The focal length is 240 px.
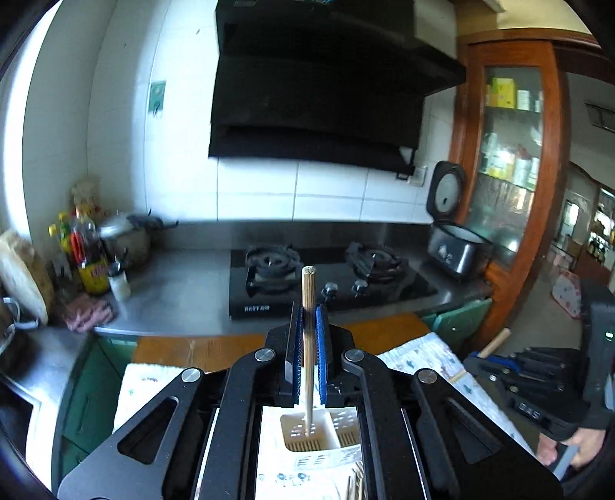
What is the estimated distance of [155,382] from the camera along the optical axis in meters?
0.35

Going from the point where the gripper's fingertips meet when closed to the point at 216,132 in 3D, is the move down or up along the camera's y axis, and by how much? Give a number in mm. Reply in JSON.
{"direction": "up", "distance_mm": 454}

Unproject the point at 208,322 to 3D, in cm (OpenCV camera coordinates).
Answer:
(-27.0, 19.8, 56.9)

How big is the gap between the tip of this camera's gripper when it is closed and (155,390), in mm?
447

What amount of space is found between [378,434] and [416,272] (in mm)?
1009

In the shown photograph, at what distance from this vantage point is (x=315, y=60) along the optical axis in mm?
665

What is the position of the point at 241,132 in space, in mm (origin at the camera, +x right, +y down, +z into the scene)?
(-253, -427, 773)

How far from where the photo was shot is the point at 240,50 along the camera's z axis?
570 mm

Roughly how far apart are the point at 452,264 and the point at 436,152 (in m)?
0.62

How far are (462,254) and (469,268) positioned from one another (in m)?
0.08

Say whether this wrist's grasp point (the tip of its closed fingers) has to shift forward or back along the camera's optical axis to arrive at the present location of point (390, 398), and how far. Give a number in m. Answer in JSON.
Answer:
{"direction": "back", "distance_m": 0.078}

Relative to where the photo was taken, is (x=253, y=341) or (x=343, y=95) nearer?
(x=253, y=341)

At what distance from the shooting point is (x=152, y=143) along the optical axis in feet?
2.38

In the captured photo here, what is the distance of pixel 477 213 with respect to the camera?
1031 millimetres

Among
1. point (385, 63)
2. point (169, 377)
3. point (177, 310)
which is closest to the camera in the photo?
point (169, 377)

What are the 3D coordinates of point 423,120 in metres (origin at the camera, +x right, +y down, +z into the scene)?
(0.574, -0.649, 0.978)

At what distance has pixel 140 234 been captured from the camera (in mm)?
711

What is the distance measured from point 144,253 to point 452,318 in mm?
1211

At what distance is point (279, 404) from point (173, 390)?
33 mm

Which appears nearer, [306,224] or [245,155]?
[245,155]

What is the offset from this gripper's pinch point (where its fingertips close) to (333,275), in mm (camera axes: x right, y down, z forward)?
(88, 65, 733)

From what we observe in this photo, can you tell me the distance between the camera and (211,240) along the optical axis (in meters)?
0.94

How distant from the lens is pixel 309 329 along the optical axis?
11.6 cm

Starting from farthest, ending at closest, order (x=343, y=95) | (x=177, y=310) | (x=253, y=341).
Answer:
(x=343, y=95) > (x=177, y=310) > (x=253, y=341)

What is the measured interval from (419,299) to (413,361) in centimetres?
32.9

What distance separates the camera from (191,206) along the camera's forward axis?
890 millimetres

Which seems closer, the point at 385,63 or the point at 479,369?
the point at 479,369
